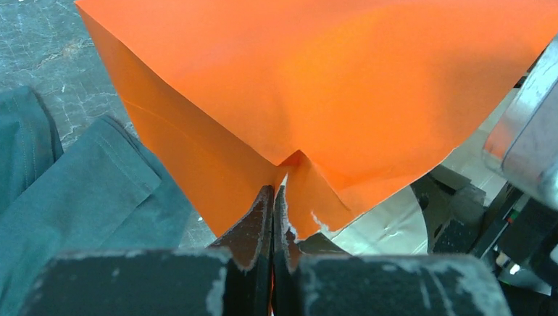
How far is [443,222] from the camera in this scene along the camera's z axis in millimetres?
139

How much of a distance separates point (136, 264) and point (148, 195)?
28.1 centimetres

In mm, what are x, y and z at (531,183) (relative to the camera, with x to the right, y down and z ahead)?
(55, 6, 68)

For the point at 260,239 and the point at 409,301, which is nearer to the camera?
the point at 409,301

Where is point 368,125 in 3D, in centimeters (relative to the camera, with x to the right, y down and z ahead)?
(3.5, -1.3, 12.4)

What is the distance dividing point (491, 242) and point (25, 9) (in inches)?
14.96

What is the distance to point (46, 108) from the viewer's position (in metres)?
0.274

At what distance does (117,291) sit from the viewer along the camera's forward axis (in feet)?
0.103

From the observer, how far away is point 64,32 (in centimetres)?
28.4

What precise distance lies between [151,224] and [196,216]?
0.047m

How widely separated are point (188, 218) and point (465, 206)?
0.253m

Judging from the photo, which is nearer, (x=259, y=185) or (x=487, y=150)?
(x=487, y=150)

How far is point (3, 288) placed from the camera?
8.81 inches

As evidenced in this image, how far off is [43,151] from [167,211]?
113mm

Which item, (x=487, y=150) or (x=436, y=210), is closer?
(x=487, y=150)

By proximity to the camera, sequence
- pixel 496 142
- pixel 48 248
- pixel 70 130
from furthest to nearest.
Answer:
pixel 70 130 > pixel 48 248 > pixel 496 142

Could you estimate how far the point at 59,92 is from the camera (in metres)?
0.279

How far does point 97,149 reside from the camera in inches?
10.57

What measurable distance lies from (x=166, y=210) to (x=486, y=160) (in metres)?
0.278

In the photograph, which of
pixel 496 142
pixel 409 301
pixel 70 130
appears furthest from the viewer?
pixel 70 130

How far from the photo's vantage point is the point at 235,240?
87 millimetres

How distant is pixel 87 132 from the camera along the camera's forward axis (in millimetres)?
274

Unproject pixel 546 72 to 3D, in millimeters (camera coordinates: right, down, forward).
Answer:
(61, -19, 70)
